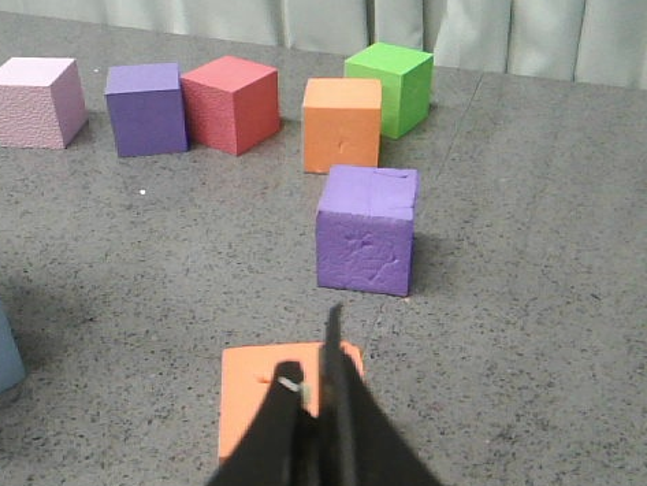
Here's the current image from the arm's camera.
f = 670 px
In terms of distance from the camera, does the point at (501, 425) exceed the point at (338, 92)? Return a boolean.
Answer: false
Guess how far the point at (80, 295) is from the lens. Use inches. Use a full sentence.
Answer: The depth of the point at (80, 295) is 17.0in.
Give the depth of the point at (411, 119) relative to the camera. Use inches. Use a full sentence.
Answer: The camera depth at the point at (411, 119) is 24.3in.
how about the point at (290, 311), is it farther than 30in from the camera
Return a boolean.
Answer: false
